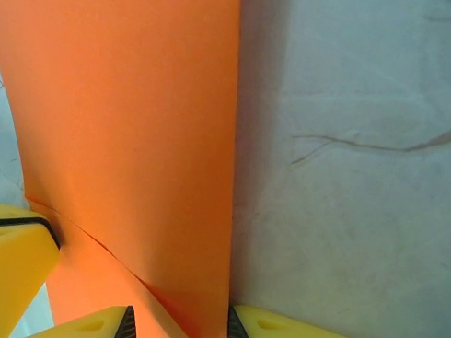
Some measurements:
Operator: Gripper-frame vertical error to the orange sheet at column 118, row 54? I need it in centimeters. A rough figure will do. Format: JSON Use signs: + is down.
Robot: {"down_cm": -6}
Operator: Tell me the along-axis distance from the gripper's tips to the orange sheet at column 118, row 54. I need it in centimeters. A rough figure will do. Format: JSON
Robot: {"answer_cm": 2}
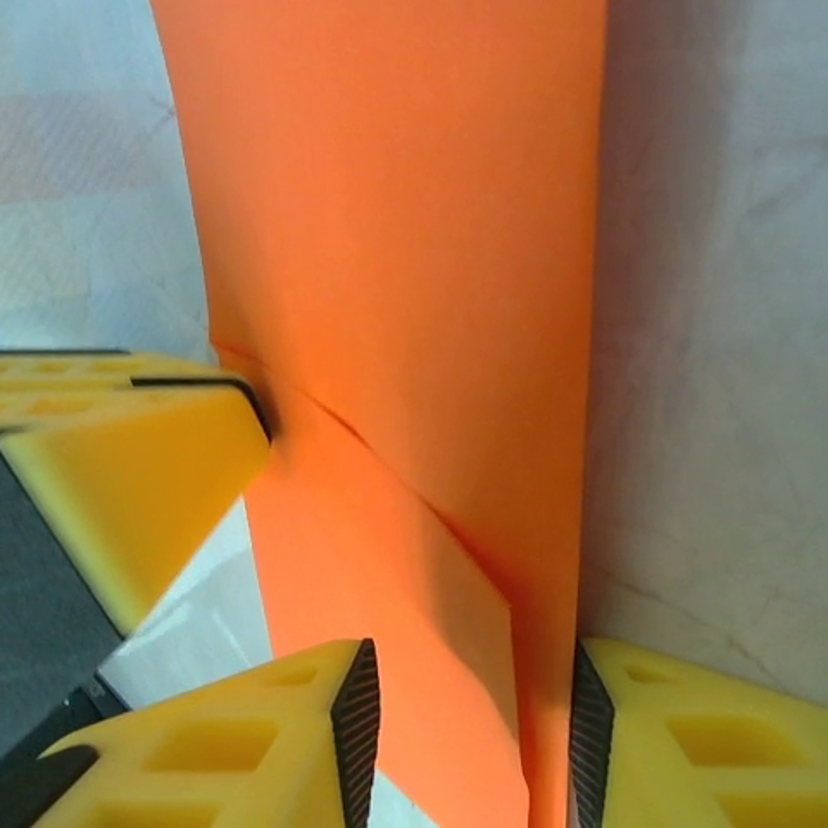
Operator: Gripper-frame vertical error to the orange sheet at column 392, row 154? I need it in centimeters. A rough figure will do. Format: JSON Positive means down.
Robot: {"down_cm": -6}
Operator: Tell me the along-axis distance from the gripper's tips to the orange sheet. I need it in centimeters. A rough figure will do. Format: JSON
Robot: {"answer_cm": 2}
